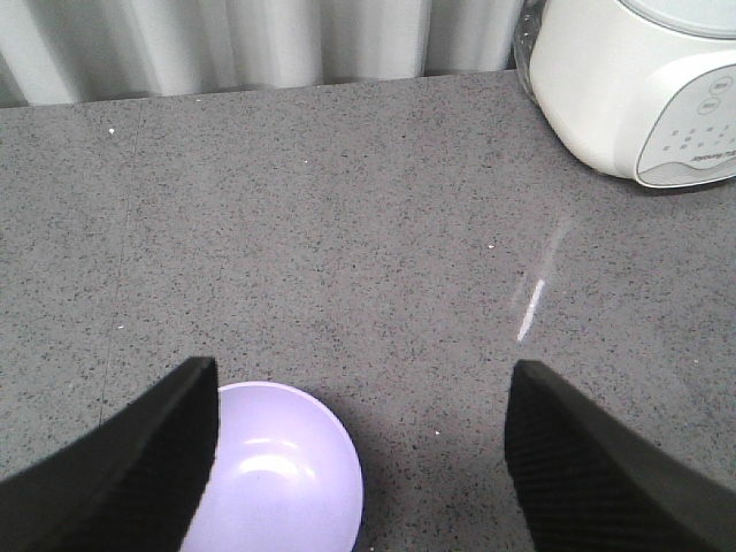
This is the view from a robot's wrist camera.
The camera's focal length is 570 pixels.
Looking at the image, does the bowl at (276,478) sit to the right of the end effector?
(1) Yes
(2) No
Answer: (2)
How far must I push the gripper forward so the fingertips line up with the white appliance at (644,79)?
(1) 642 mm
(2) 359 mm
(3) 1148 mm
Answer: (2)
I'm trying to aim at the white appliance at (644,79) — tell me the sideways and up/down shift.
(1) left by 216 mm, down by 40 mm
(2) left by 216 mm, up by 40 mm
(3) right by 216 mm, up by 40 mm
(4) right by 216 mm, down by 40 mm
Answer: (3)
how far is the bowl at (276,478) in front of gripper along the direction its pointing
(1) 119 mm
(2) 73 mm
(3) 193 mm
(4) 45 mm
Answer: (3)
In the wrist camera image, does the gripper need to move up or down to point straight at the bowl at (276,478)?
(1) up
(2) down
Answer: (2)
